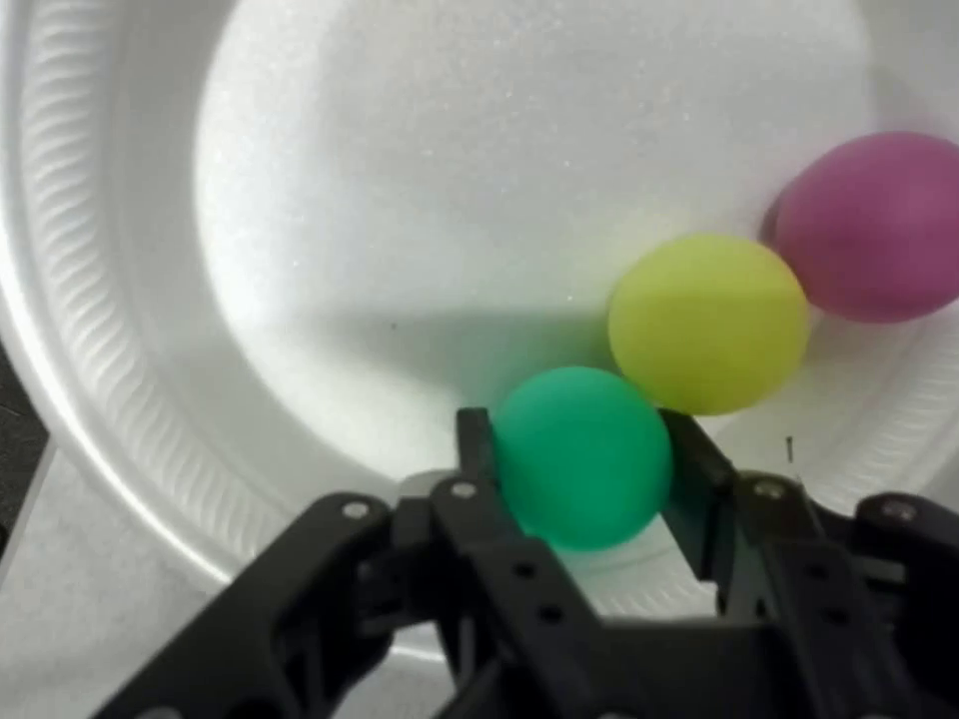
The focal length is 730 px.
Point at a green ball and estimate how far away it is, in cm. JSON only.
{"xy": [582, 460], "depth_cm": 14.3}
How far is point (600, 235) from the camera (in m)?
0.173
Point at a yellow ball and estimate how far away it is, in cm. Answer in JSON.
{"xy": [706, 323], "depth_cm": 15.1}
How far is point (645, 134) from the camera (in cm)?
16.5
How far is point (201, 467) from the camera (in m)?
0.164
